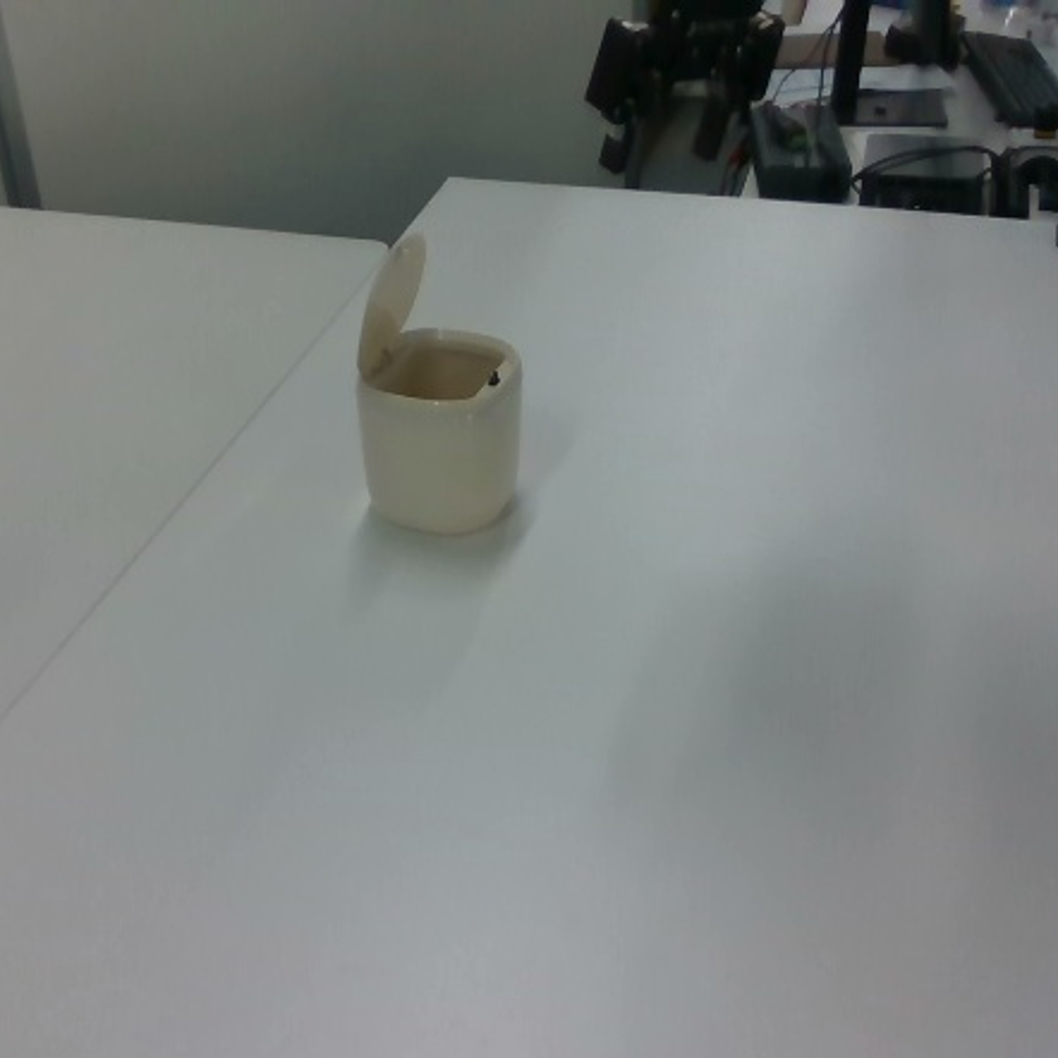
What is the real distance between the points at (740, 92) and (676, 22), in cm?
10.1
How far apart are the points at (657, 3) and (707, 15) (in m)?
0.04
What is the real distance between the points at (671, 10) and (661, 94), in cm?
5.6
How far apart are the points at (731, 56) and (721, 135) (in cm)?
6.9
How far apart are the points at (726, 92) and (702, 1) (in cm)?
9.0
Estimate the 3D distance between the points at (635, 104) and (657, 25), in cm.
5.2
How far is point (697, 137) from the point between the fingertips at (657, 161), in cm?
4.2
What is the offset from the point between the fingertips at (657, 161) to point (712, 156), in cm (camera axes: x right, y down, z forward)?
4.2, -0.6, 0.8
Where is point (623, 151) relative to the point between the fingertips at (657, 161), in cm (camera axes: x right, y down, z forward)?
-3.1, 0.4, -3.8
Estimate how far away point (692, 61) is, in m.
0.99
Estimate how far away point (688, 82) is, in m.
1.01
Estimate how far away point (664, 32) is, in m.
0.98
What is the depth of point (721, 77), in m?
1.02
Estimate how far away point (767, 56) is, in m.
1.03
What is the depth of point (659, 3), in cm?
97.4
